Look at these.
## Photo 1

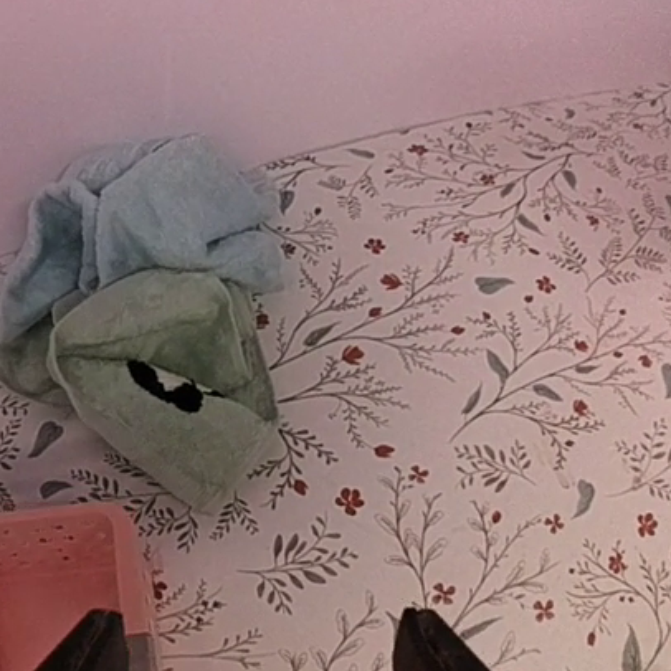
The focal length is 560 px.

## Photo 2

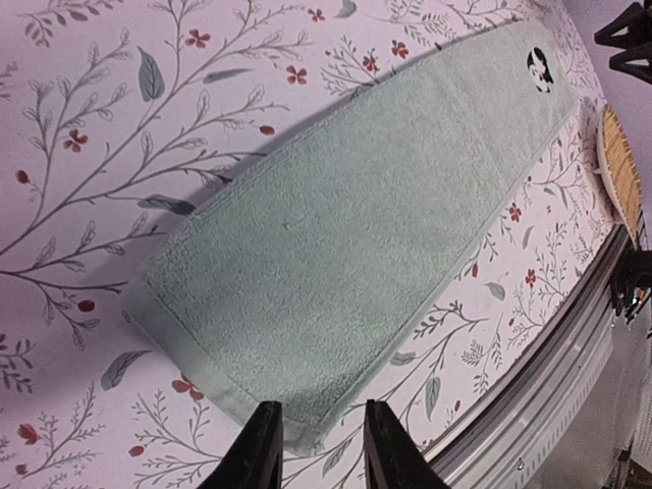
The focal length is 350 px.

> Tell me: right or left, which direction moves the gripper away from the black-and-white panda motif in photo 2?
left
